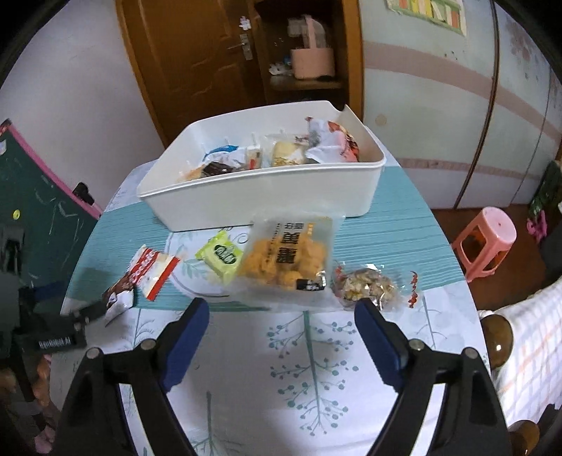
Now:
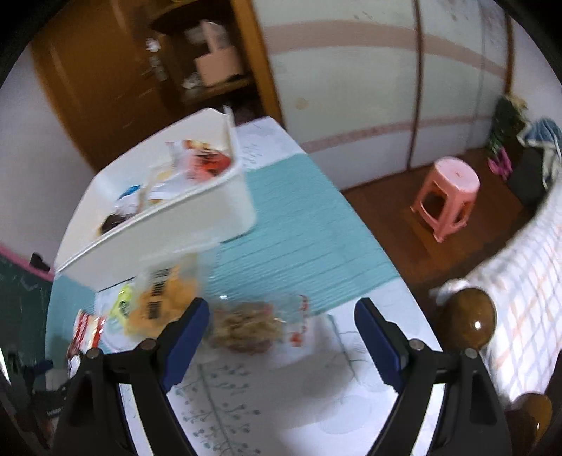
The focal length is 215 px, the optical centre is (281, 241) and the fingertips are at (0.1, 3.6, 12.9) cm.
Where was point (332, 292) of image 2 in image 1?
[426, 277]
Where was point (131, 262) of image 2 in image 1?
[237, 210]
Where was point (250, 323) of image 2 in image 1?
[379, 283]
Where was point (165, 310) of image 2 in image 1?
[298, 259]
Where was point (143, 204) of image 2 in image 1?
[258, 163]
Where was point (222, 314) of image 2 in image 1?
[345, 275]
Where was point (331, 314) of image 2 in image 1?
[423, 294]
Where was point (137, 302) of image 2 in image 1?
[260, 246]
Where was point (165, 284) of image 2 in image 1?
[298, 236]
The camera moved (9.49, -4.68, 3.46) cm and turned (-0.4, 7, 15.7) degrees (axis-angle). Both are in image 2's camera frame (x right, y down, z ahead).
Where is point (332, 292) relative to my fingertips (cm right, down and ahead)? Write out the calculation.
Same point in image 1: (426, 277)
Lens distortion: too large to triangulate
Estimated depth ≈ 18.3 cm
Right of the camera ≈ 4.5 cm
Down from the camera ≈ 4.5 cm
From the fingertips = (right, down, depth) - fingertips = (4.5, 4.5, 18.3) - (0.1, 3.6, 12.9) = (4.4, 0.9, 5.4) cm
Between the fingers? no
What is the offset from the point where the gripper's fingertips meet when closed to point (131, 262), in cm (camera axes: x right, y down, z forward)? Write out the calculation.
Same point in image 1: (237, 210)
Lens distortion: too large to triangulate
Estimated depth ≈ 21.1 cm
Right of the camera ≈ -18.0 cm
Down from the camera ≈ 2.5 cm
From the fingertips = (right, down, depth) - fingertips = (-18.0, 2.5, 21.1) - (0.1, 3.6, 12.9) = (-18.1, -1.1, 8.2) cm
Between the fingers? no
